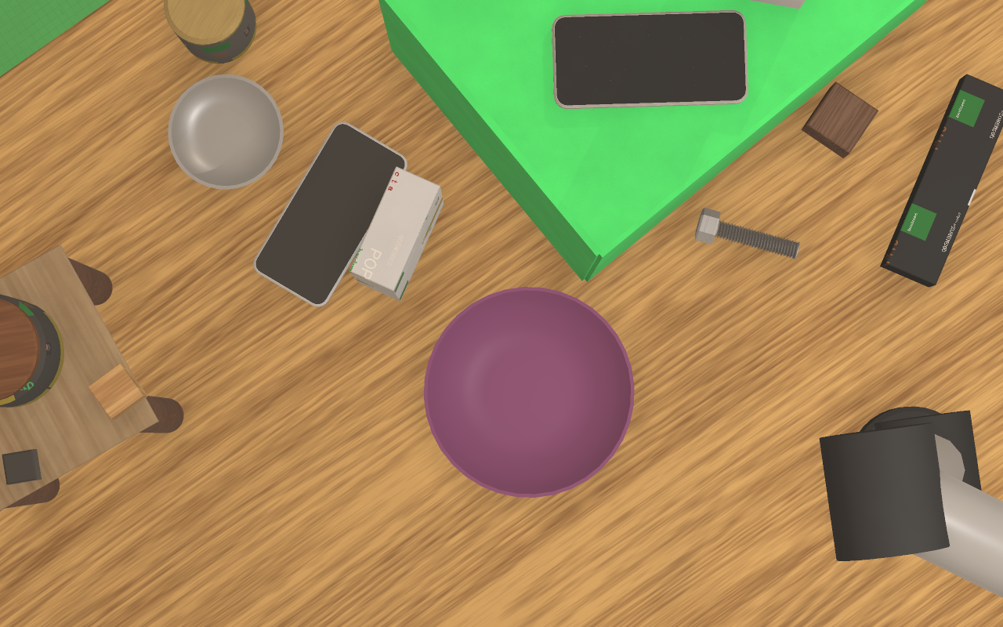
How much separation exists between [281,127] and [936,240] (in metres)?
0.56

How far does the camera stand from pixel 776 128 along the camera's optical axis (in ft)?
7.59

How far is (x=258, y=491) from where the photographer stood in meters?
2.30

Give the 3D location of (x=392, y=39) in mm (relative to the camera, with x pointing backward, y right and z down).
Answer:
(-2216, -90, -225)

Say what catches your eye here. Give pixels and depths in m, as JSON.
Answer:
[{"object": "bowl", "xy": [226, 132], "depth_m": 2.308}]

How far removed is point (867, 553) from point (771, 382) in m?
0.51

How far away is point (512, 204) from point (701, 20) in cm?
36.9

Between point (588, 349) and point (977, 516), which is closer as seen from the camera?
point (977, 516)

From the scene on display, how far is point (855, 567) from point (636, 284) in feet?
1.00

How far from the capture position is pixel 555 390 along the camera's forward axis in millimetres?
2299

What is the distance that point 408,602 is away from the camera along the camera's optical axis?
2.29 m

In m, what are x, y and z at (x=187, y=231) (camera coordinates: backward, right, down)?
(-2.308, -0.269, -0.070)

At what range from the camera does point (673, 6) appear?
2.00 meters

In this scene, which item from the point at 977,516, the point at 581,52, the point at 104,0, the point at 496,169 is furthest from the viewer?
the point at 104,0

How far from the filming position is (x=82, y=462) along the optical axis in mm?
2073

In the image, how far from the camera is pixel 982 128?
7.470 feet

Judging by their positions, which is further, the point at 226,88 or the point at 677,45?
the point at 226,88

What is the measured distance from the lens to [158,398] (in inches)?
86.14
